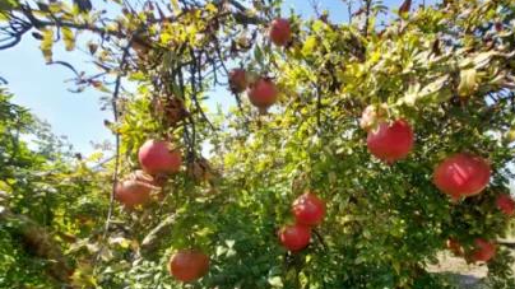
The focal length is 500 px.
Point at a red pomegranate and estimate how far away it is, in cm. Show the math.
Pixel: (462, 175)
Opposite edges: (434, 180), (488, 171)
Size in pixels = sqrt((488 - 434)**2 + (180 - 171)**2) = 55 px
Physical size ~ 9.7 cm
Depth = focal length * physical size / size in pixels = 500 * 9.7 / 55 = 88.2 cm
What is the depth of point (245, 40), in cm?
104.3
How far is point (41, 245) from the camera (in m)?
1.280
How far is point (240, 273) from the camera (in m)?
0.980
